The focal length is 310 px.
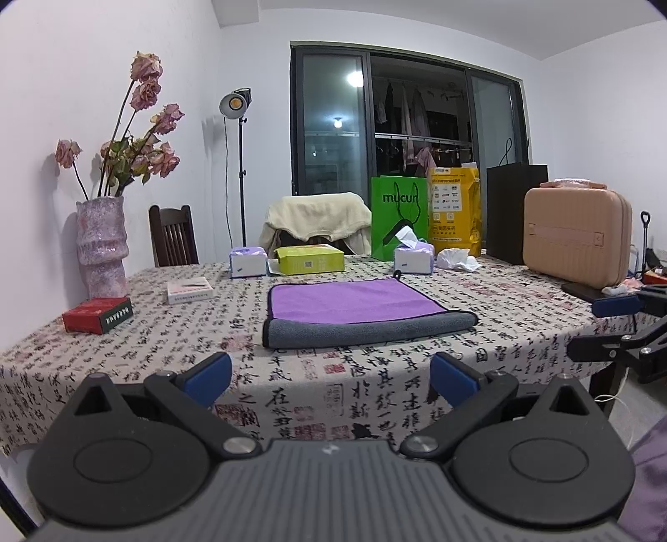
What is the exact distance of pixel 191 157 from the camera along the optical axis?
63.47 inches

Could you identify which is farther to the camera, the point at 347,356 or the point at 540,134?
the point at 540,134

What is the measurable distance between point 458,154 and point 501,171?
2.795 meters

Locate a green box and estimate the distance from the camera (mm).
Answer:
(309, 259), 832 mm

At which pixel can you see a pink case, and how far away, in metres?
(577, 238), 0.573 metres

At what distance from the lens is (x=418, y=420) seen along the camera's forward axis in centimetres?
35.2

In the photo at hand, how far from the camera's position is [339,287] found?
66.2cm

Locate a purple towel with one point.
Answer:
(354, 300)

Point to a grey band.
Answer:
(367,329)

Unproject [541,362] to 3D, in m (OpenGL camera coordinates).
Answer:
(0.310, -0.125, -0.372)

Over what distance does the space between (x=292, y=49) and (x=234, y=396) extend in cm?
276.6

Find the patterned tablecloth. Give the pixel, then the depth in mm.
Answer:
(167,334), 436 mm

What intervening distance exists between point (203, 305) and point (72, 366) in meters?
0.299

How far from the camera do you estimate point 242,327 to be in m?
0.469

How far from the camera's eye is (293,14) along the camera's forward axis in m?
1.976

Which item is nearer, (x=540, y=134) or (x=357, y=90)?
(x=357, y=90)

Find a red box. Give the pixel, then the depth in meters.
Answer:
[98, 316], 0.409 meters

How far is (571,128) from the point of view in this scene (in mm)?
2407

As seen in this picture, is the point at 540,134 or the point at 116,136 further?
the point at 540,134

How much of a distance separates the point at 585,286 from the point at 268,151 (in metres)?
2.209

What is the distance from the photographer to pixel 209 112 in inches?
74.98

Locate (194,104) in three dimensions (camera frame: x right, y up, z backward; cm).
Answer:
(-83.8, 106.0, -155.8)

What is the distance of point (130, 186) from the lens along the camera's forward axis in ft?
2.917
